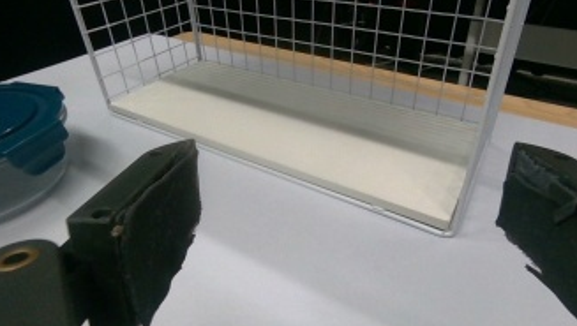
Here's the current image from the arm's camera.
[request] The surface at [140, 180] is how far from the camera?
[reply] Around 77 mm
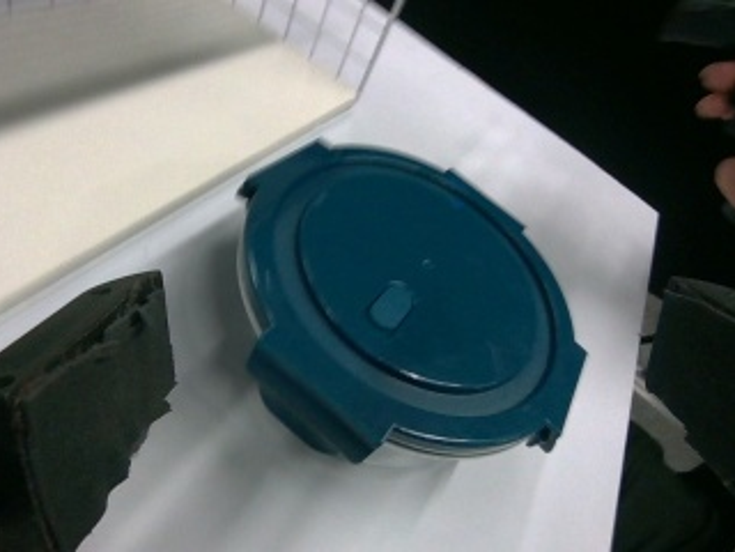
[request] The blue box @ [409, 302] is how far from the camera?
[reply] Around 188 mm
